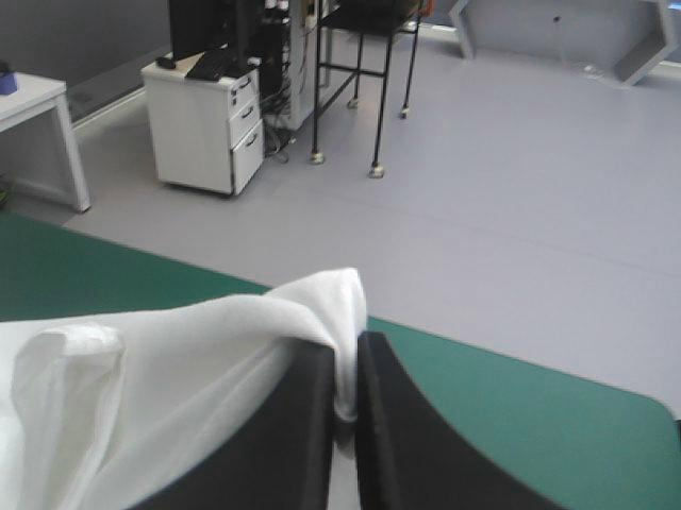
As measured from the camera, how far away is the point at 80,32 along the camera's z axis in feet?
10.074

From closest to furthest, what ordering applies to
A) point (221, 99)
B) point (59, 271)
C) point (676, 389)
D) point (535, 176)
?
point (59, 271)
point (676, 389)
point (221, 99)
point (535, 176)

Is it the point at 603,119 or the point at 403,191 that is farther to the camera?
the point at 603,119

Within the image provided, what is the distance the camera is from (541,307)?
7.136ft

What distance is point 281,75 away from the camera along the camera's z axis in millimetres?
3064

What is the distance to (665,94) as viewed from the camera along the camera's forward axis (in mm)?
4503

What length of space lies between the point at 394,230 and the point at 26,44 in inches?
83.27

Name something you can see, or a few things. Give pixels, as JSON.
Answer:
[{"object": "T-shirt", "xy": [193, 360]}]

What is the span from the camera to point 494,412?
0.730 metres

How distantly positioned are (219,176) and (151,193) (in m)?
0.370

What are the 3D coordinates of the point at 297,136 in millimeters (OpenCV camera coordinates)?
(-271, -606, 3386)

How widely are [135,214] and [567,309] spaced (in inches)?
77.91

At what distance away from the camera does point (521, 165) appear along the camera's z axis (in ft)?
10.539

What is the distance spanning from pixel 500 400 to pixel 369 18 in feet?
7.282

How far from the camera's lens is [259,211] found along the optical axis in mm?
2610

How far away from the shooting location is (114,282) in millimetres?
882

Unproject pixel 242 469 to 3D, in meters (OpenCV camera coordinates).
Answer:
(-0.012, 0.031, 0.068)

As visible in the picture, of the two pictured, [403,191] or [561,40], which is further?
[561,40]
